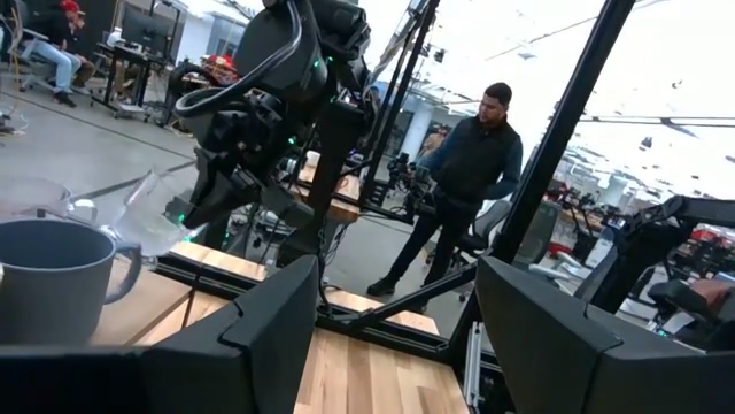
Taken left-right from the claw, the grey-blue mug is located 27.9 centimetres to the left.
